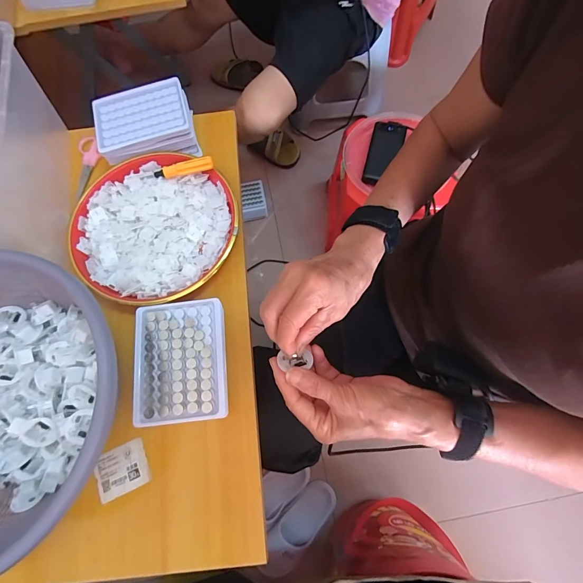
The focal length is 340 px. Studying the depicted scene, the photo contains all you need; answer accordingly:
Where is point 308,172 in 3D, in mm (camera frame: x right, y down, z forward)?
(53, -375, 1064)

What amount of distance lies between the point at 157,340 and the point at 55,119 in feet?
1.310

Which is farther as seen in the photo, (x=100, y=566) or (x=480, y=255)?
(x=100, y=566)

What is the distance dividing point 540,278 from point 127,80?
1.401 meters

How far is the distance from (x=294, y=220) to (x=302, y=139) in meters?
0.271

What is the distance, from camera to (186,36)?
1063mm

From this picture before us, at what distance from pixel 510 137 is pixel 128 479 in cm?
47.4

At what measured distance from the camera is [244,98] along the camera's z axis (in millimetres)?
704

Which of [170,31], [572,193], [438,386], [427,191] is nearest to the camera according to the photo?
[572,193]

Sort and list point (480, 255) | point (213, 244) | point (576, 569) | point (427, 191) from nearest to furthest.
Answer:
1. point (480, 255)
2. point (427, 191)
3. point (213, 244)
4. point (576, 569)

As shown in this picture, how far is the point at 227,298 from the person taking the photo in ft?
1.429

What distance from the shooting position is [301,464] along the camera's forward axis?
1.388 ft

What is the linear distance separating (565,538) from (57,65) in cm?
183.7

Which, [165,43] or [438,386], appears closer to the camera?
[438,386]

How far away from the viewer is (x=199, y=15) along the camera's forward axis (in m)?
0.970

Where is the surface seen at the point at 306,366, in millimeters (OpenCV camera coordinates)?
(14, 68, 307)

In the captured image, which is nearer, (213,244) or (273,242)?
(213,244)

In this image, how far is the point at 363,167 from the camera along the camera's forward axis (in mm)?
732

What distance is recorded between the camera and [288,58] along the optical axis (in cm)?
70.1

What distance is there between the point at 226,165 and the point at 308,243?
0.492m

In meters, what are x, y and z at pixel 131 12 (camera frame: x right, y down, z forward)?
(-0.297, -0.518, 0.625)

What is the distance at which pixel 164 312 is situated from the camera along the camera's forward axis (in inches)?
15.36

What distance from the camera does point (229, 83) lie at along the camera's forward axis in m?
1.154
